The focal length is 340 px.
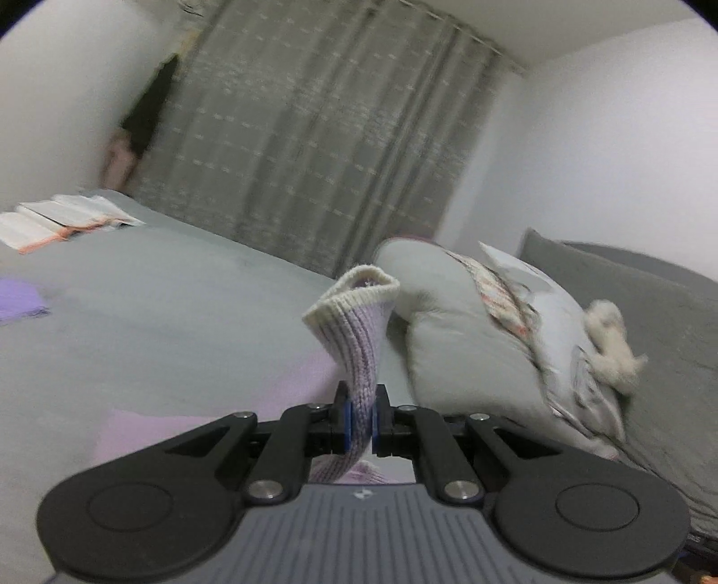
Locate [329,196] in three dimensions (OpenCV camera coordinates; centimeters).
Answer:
(-22.3, -79.1, 221.4)

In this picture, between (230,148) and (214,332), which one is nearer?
(214,332)

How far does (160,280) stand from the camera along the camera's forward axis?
717 millimetres

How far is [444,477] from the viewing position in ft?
0.20

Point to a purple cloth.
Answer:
(18, 301)

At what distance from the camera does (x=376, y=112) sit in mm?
2044

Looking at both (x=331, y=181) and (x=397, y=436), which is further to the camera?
(x=331, y=181)

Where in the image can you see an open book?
(59, 220)

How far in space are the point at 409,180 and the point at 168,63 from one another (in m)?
1.97

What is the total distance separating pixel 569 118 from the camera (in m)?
1.50

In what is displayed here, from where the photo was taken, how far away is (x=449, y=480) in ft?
0.20

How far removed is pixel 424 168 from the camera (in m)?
2.24

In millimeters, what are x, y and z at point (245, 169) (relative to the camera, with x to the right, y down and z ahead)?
(-794, -970, 2047)

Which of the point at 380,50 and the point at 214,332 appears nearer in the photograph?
the point at 214,332

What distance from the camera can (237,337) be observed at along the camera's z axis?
2.134 ft

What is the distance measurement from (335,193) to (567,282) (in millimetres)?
1603

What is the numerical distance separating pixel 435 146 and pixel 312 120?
2.941ft

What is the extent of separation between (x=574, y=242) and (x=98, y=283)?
5.625ft

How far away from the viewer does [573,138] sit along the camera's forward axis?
1446 millimetres
